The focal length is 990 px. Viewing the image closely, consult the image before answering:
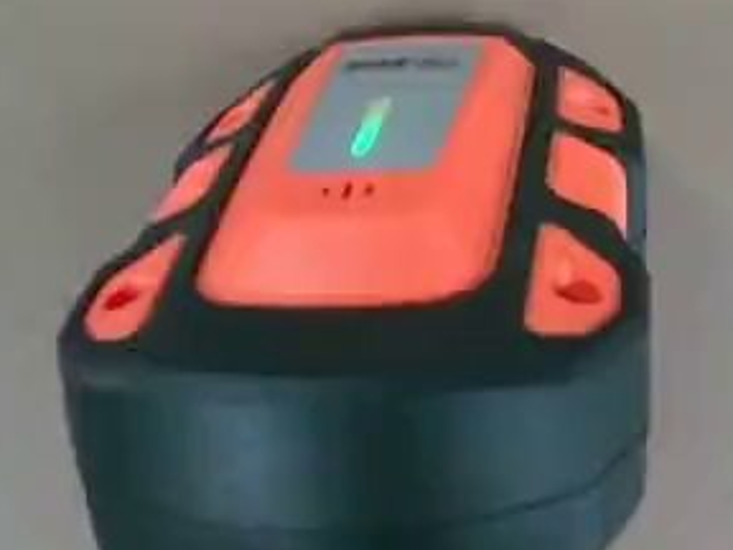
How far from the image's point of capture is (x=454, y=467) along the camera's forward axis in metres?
0.098

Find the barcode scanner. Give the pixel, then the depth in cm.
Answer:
(377, 327), 10.5 cm

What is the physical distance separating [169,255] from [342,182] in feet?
0.075

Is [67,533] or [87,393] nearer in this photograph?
[87,393]

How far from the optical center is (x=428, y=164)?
12.9 cm

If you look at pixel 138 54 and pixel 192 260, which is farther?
pixel 138 54

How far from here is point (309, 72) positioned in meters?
0.162

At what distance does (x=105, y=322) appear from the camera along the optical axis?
0.367 ft

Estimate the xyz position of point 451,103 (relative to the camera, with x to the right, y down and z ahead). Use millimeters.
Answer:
(13, -24, 145)

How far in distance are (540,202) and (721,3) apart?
0.076m

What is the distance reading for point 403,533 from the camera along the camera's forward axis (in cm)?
9.9

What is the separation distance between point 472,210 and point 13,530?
130 millimetres

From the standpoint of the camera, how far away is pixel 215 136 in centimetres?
15.6

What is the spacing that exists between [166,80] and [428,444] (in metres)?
0.112

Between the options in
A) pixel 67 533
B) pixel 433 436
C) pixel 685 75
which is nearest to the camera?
pixel 433 436

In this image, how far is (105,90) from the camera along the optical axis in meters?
0.189

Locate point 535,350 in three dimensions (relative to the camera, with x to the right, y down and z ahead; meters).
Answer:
(0.017, 0.008, 0.100)

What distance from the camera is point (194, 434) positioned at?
0.101 metres
